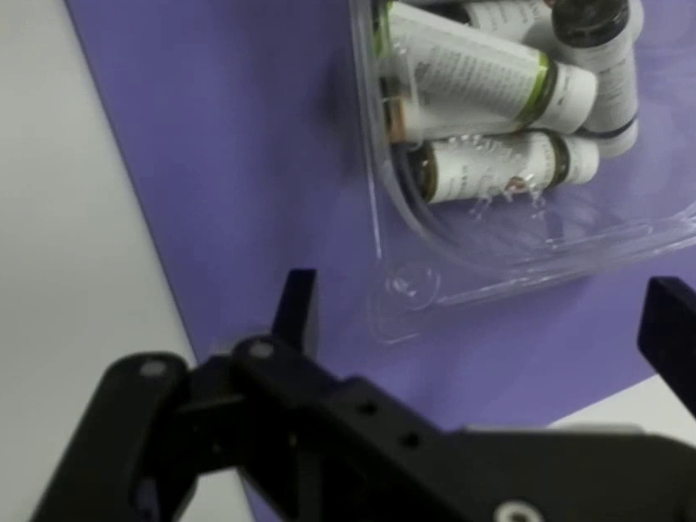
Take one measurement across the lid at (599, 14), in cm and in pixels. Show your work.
Physical size ≈ 2.3 cm
Edge pixels: (552, 14), (629, 14)
Apparent size = 629 − 552 = 77 px
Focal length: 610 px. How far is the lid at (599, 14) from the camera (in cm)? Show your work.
Depth = focal length × physical size / apparent size = 610 × 2.3 / 77 = 18.2 cm
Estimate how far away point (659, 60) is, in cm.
26.8
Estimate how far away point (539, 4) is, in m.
0.214
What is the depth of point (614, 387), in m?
0.310
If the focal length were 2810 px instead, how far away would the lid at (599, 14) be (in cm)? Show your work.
Depth = focal length × physical size / apparent size = 2810 × 2.3 / 77 = 83.9 cm
